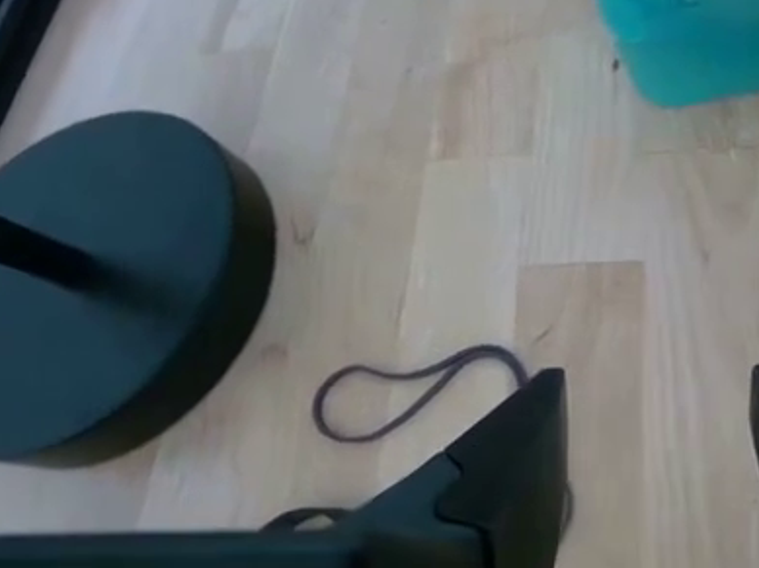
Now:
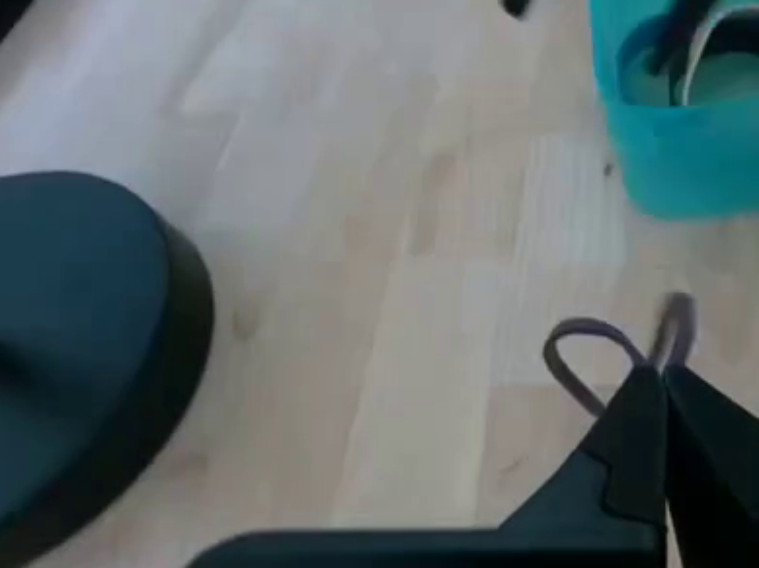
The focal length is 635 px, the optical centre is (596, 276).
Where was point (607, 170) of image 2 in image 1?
[615, 65]
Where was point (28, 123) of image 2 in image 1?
[95, 74]
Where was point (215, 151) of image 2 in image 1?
[258, 82]
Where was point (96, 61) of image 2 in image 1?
[143, 9]
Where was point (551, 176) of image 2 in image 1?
[563, 75]
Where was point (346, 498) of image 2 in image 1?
[402, 371]
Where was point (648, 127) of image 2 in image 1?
[641, 13]
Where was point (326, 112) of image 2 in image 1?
[352, 35]
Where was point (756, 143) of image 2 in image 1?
[747, 19]
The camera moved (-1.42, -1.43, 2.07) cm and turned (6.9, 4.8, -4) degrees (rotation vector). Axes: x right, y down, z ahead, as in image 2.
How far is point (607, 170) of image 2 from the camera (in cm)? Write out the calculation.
Match in image 1: (615, 65)
Lens distortion: small
With the camera's turn undone = (615, 65) rotated by (-6.9, -4.8, 4) degrees = (574, 147)
Shift in x = 574 - 607 = -33 px
Pixels from centre = 574 - 596 = -22 px
Depth = (focal length · move right - pixels from centre · move ahead) / shift = (635 · (-1.42) - (-22) · 2.07) / (-33) = (-901.7 - (-45.54)) / (-33) = -856.16 / (-33) = 25.9 cm
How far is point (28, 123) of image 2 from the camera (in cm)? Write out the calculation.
Match in image 1: (95, 74)
Lens distortion: too large to triangulate
Depth by eye ≈ 30.4 cm
